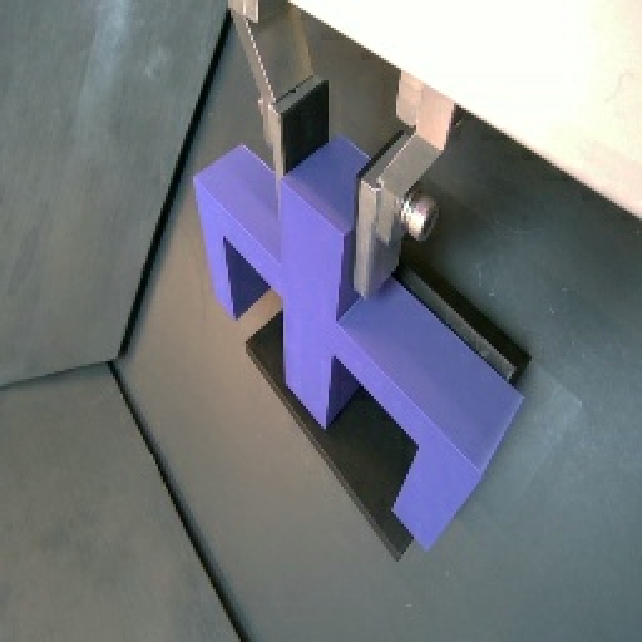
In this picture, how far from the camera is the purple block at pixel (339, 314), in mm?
Approximately 148 millimetres.
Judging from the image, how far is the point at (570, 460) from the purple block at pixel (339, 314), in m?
Straight line: 0.114 metres.
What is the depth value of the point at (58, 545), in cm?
Close to 30.9 centimetres.
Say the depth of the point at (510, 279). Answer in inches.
Around 7.2 inches.
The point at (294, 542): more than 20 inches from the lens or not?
no
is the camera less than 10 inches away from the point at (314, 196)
yes
